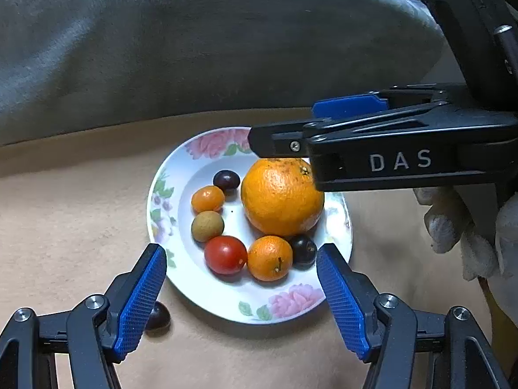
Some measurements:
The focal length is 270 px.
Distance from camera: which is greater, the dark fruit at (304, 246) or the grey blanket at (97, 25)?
The dark fruit.
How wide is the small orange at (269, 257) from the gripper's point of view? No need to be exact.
3 cm.
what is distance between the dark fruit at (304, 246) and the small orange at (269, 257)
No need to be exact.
3 cm.
